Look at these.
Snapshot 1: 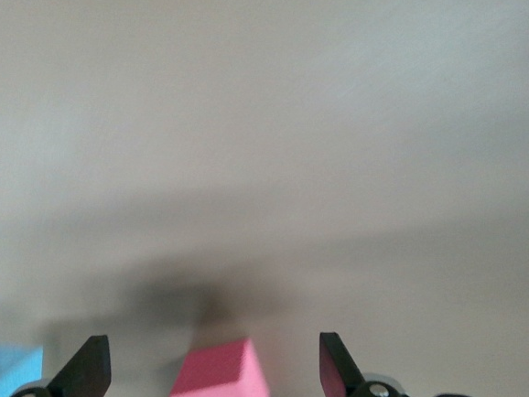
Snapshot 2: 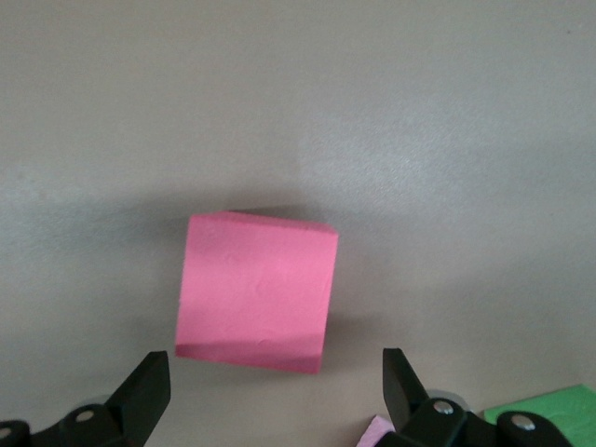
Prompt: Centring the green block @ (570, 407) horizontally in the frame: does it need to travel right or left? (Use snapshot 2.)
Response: left

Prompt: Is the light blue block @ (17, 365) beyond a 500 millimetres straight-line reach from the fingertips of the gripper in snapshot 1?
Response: No.

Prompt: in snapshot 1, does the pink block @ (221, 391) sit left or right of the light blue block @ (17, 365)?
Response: right

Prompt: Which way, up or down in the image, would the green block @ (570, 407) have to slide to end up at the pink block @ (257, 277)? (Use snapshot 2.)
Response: up

